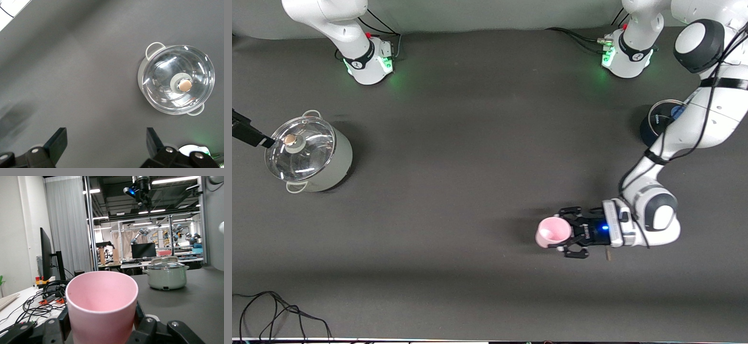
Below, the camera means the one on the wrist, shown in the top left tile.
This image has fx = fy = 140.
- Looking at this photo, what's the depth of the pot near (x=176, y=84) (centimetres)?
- 42cm.
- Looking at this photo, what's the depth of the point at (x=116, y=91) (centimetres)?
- 61cm.
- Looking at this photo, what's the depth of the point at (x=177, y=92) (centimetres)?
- 43cm.
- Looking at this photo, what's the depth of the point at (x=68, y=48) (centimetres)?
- 59cm.
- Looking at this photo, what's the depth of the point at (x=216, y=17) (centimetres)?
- 52cm.
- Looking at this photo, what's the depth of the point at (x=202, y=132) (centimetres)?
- 63cm.
